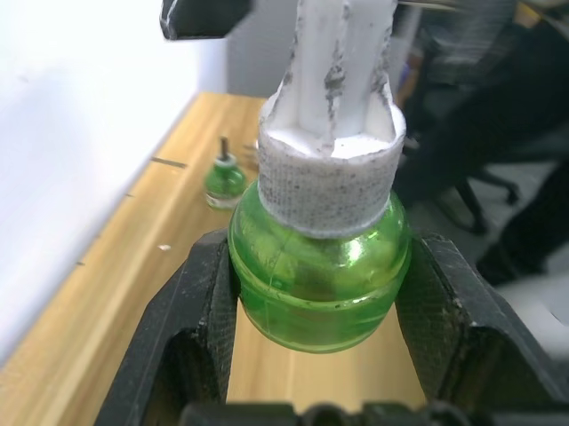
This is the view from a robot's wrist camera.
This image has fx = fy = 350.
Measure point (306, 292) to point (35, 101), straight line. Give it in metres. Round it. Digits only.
0.26
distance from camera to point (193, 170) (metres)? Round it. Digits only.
0.41
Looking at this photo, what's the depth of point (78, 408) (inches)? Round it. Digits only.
8
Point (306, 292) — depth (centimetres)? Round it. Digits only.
7
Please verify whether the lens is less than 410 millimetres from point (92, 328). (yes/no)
Yes.
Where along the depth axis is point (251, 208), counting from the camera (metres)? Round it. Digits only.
0.07
